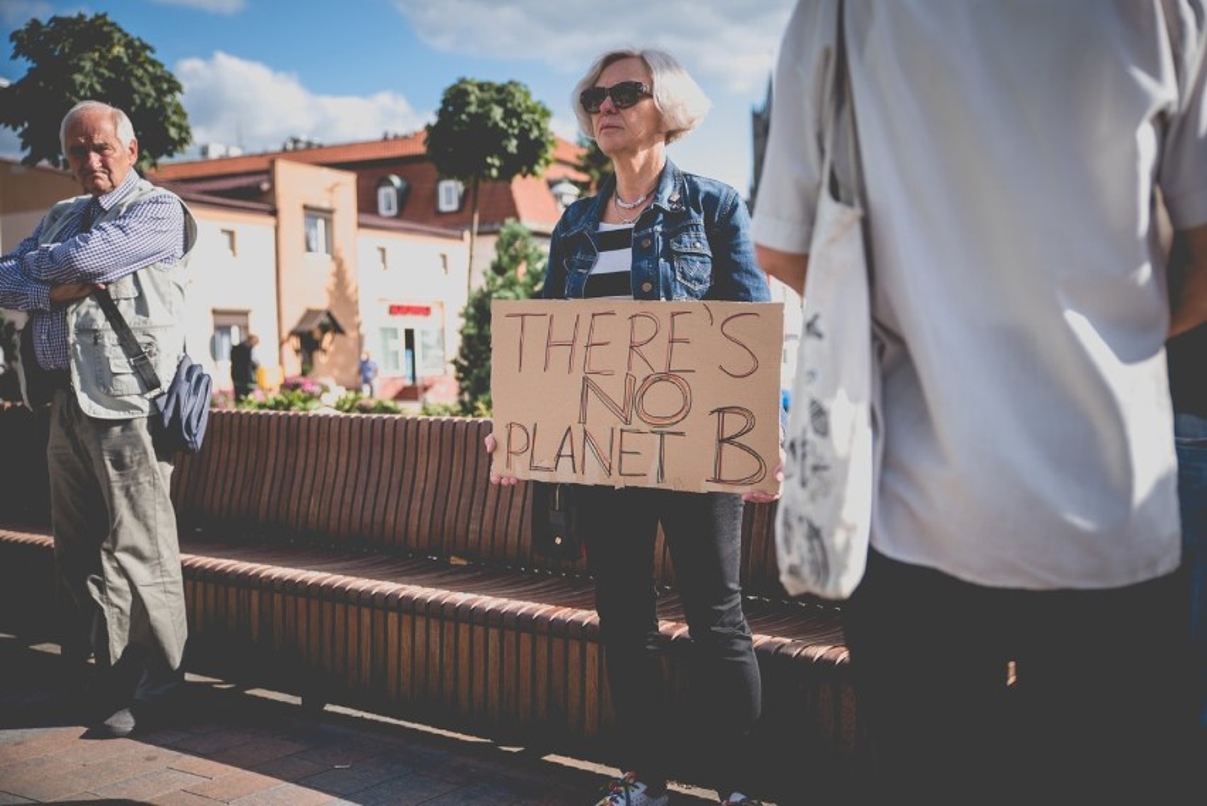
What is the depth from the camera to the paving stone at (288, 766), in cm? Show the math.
Opposite edges: (261, 773), (323, 764)
Physical span across the line of sight: about 19.1 cm
Span in pixels = sqrt((323 - 261)^2 + (773 - 764)^2) = 63 px
Focal length: about 1080 px
Depth = focal length * physical span / span in pixels = 1080 * 19.1 / 63 = 327.4 cm
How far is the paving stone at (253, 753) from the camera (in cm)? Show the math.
Opposite edges: (210, 757), (307, 747)
Physical span across the line of sight: about 30.8 cm
Span in pixels = sqrt((307 - 210)^2 + (757 - 747)^2) = 98 px
Depth = focal length * physical span / span in pixels = 1080 * 30.8 / 98 = 339.4 cm
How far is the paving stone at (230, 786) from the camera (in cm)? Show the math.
Opposite edges: (185, 792), (275, 780)
Physical span across the line of sight: about 26.4 cm
Span in pixels = sqrt((275 - 185)^2 + (792 - 780)^2) = 91 px
Depth = focal length * physical span / span in pixels = 1080 * 26.4 / 91 = 313.3 cm
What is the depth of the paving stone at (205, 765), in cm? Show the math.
Opposite edges: (171, 761), (230, 773)
Physical span across the line of sight: about 18.3 cm
Span in pixels = sqrt((230 - 171)^2 + (773 - 761)^2) = 60 px
Depth = focal length * physical span / span in pixels = 1080 * 18.3 / 60 = 329.4 cm
